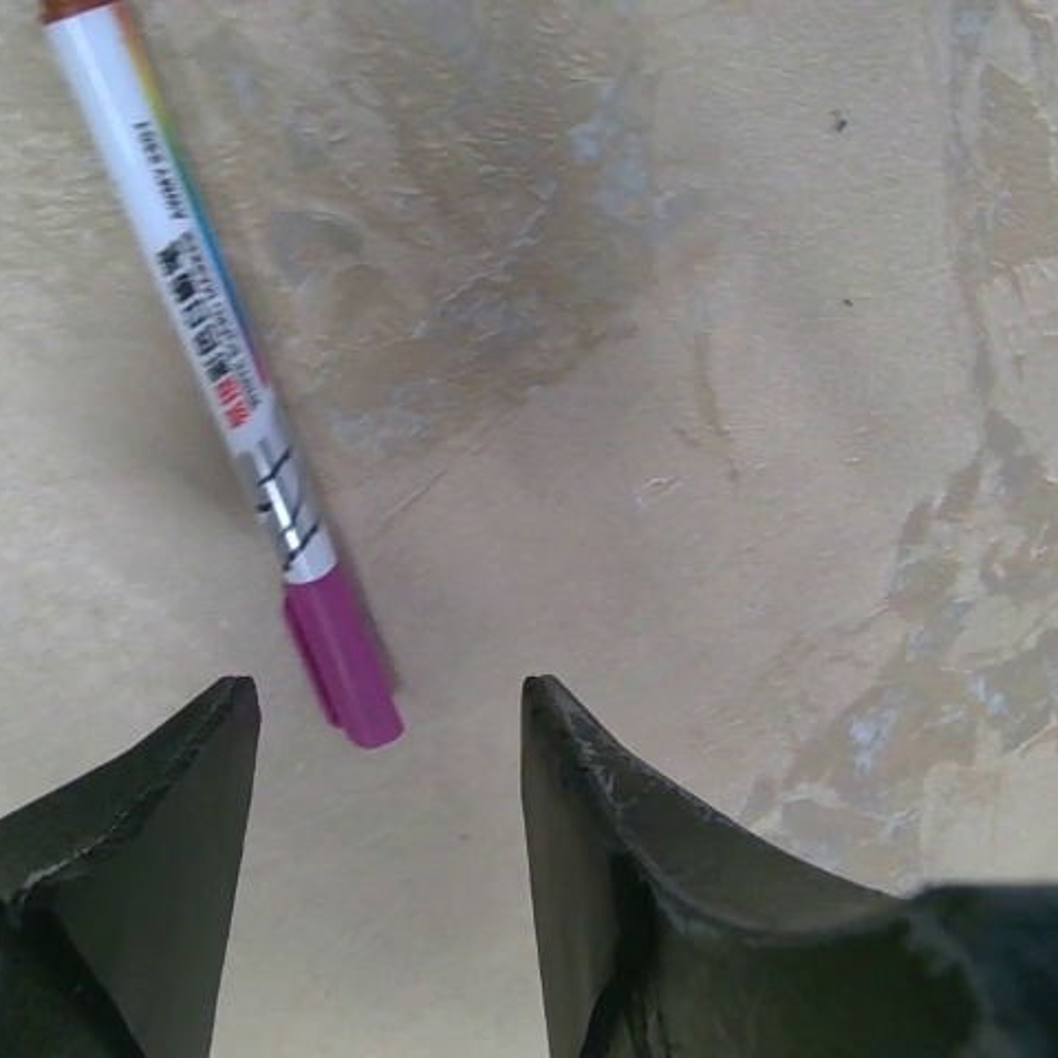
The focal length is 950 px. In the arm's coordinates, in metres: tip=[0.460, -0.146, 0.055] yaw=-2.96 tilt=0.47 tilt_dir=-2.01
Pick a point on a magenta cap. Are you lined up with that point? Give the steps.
Magenta cap: at (322, 607)
Where the gripper would land: (352, 590)
Gap right in the picture ≈ -0.006 m
Gap up in the picture ≈ -0.002 m
Picture right, in the arm's axes = (cos(yaw), sin(yaw)) = (cos(-2.96), sin(-2.96)) = (-0.984, -0.181)
Picture up, in the arm's axes = (-sin(yaw), cos(yaw)) = (0.181, -0.984)
Move = gap right · picture right + gap up · picture up = -0.006 · (-0.984, -0.181) + (-0.002) · (0.181, -0.984) = (0.006, 0.003) m
Goal = tip + move = (0.460, -0.146) + (0.006, 0.003) = (0.466, -0.143) m
Length of the move = √(0.006² + 0.003²) = 0.007 m
Lined up (within 0.02 m)? 0.007 < 0.02, so yes
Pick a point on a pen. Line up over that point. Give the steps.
Pen: at (95, 42)
Where the gripper would land: (352, 590)
Gap right in the picture ≈ -0.032 m
Gap up in the picture ≈ 0.090 m
Picture right, in the arm's axes = (cos(yaw), sin(yaw)) = (cos(-2.96), sin(-2.96)) = (-0.984, -0.181)
Picture up, in the arm's axes = (-sin(yaw), cos(yaw)) = (0.181, -0.984)
Move = gap right · picture right + gap up · picture up = -0.032 · (-0.984, -0.181) + 0.090 · (0.181, -0.984) = (0.048, -0.083) m
Goal = tip + move = (0.460, -0.146) + (0.048, -0.083) = (0.508, -0.229) m
Length of the move = √(0.048² + (-0.083)²) = 0.096 m
Lined up before moving (within 0.02 m)? 0.096 ≥ 0.02, so no
